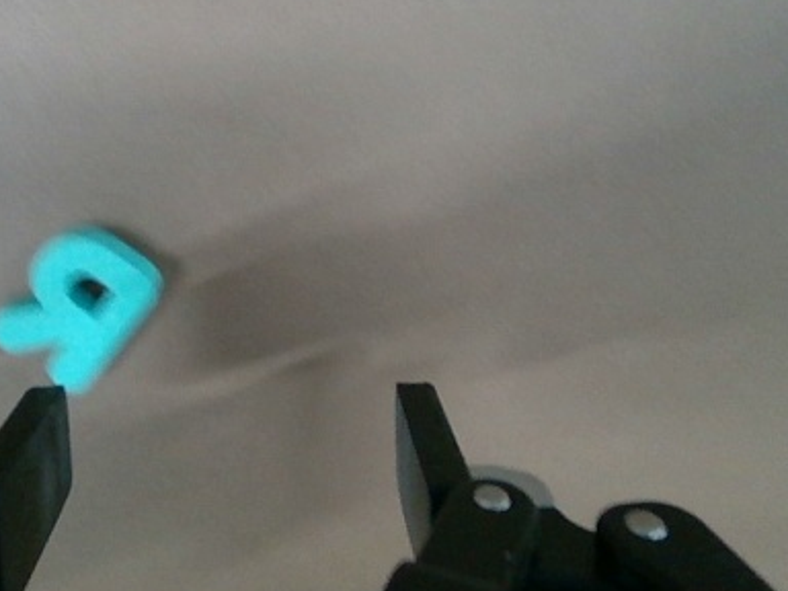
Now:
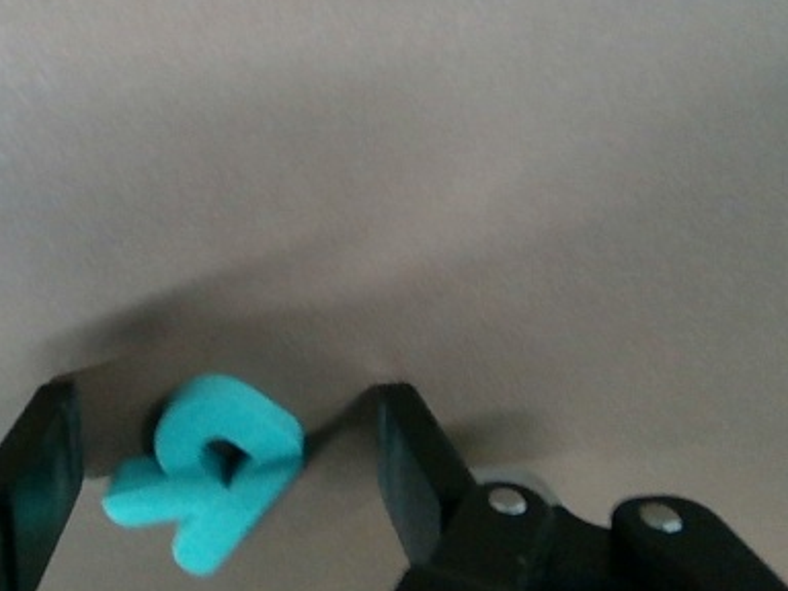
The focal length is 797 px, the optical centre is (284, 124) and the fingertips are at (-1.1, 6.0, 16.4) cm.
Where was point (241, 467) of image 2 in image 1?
[104, 300]
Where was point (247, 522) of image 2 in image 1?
[111, 347]
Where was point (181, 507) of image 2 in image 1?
[57, 336]
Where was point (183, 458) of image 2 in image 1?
[53, 290]
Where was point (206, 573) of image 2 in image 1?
[79, 391]
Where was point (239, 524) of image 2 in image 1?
[105, 349]
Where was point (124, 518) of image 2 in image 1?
[8, 343]
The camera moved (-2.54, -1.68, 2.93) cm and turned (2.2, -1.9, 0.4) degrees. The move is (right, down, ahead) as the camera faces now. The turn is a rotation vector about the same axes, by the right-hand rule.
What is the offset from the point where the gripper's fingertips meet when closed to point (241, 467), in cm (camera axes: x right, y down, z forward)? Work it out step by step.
Match in image 1: (104, 300)
Lens distortion: small
Without the rotation = (104, 300) rotated by (-2.2, 1.9, -0.4) degrees = (131, 332)
Disparity in y = 332 − 467 = -135 px
Pixels from centre = 332 − 124 = 208 px
Depth = (focal length × move down − pixels from centre × move ahead) / disparity = (797 × (-1.68) − 208 × 2.93) / (-135) = (-1338.96 − 609.44) / (-135) = -1948.4 / (-135) = 14.4 cm
Right of the camera = (x − centre x) × depth / focal length = (241 − 284) × 14.4 / 797 = -0.8 cm
Down from the camera = (y − centre y) × depth / focal length = (467 − 124) × 14.4 / 797 = 6.2 cm
Offset = (right, down, depth) − fingertips = (-0.8, 6.2, 14.4) − (-1.1, 6.0, 16.4) = (0.3, 0.2, -2.0) cm
Is that point where the fingertips would close? yes
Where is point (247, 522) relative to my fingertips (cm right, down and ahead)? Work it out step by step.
Match in image 1: (111, 347)
Lens distortion: small
Without the rotation = (111, 347) rotated by (-2.2, 1.9, -0.4) degrees = (138, 380)
Disparity in y = 380 − 522 = -142 px
Pixels from centre = 380 − 124 = 256 px
Depth = (focal length × move down − pixels from centre × move ahead) / disparity = (797 × (-1.68) − 256 × 2.93) / (-142) = (-1338.96 − 750.08) / (-142) = -2089.04 / (-142) = 14.7 cm
Right of the camera = (x − centre x) × depth / focal length = (247 − 284) × 14.7 / 797 = -0.7 cm
Down from the camera = (y − centre y) × depth / focal length = (522 − 124) × 14.7 / 797 = 7.3 cm
Offset = (right, down, depth) − fingertips = (-0.7, 7.3, 14.7) − (-1.1, 6.0, 16.4) = (0.4, 1.3, -1.7) cm
Is that point where the fingertips would close? maybe
